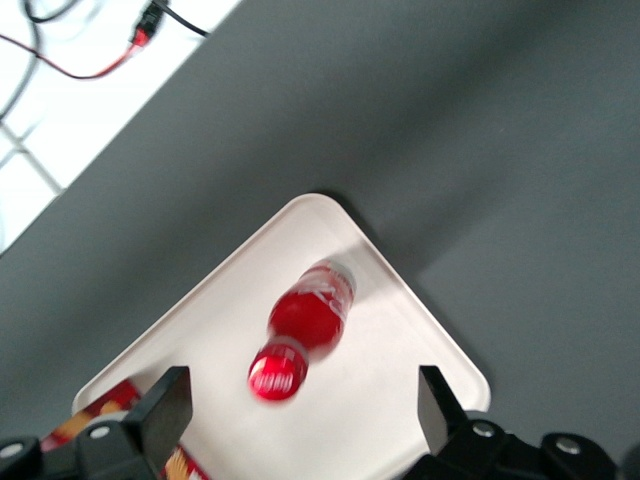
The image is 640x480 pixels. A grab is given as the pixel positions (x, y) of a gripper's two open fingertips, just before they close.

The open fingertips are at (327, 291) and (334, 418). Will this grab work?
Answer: No

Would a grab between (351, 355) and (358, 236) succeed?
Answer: No

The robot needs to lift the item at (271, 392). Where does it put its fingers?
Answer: [[255, 318], [335, 360]]

